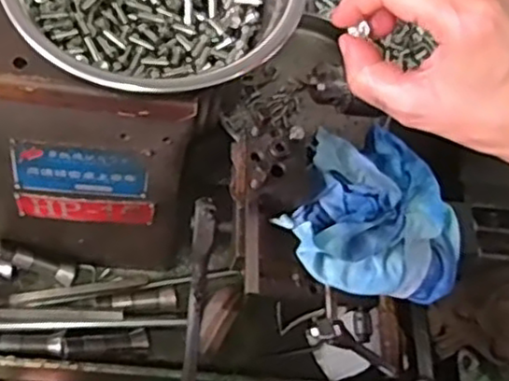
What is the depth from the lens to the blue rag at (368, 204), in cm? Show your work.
Edges: (275, 224), (460, 224)
True span across the line of sight ≈ 12.0 cm
Apparent span = 460 - 275 = 185 px
Focal length ≈ 670 px
Distance = focal length * true span / apparent span = 670 * 12.0 / 185 = 43.5 cm
